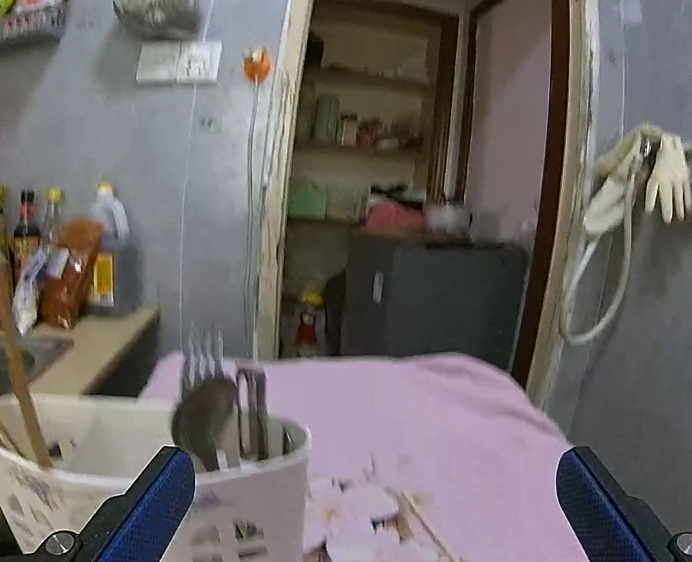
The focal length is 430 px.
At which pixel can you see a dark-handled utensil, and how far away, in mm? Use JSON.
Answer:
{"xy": [253, 409], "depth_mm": 209}

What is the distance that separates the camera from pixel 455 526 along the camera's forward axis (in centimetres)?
29.6

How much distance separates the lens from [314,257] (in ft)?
7.248

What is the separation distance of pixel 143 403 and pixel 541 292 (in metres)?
1.050

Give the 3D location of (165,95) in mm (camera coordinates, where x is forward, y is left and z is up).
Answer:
(755, 364, 380)

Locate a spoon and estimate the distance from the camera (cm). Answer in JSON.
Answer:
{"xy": [204, 416], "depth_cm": 19.3}

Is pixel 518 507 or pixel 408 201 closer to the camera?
pixel 518 507

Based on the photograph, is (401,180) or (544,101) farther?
(401,180)

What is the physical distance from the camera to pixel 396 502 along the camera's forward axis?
0.323m

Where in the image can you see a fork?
[202,355]

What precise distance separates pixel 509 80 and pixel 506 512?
5.552 ft

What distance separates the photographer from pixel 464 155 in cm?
198.2

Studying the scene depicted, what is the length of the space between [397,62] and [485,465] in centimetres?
220.9

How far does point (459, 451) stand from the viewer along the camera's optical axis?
0.406 meters

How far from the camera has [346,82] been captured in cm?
208.0

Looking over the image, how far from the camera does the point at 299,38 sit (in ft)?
2.594

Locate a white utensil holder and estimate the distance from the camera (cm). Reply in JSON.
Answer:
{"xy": [229, 549], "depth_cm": 16.6}

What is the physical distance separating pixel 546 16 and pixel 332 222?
54.23 inches

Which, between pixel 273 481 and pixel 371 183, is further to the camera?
pixel 371 183

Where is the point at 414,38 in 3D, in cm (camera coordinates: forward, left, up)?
(209.0, -35.5, 135.9)

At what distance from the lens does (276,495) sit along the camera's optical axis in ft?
0.570
